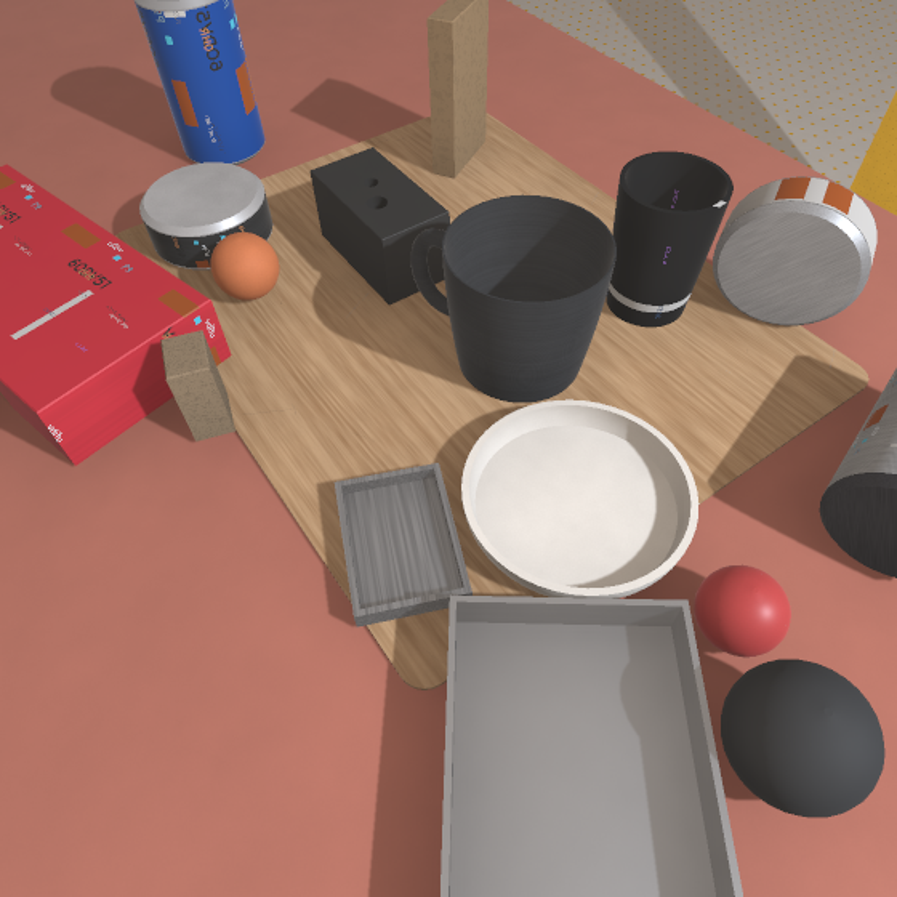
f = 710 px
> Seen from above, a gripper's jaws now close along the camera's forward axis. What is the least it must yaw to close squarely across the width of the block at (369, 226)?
56 deg
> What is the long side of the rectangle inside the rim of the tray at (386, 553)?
70mm
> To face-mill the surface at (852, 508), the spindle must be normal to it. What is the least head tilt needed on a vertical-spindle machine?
90 deg
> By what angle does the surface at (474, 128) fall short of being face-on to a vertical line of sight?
90 deg
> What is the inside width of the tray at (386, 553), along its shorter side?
49mm
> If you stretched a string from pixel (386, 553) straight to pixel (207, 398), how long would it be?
128mm
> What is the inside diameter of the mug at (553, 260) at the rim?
89mm
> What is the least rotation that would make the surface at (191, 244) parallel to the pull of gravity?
1 deg
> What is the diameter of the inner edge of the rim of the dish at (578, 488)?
110mm
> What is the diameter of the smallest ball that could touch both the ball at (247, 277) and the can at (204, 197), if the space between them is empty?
10mm
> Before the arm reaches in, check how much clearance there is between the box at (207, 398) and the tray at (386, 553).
76mm
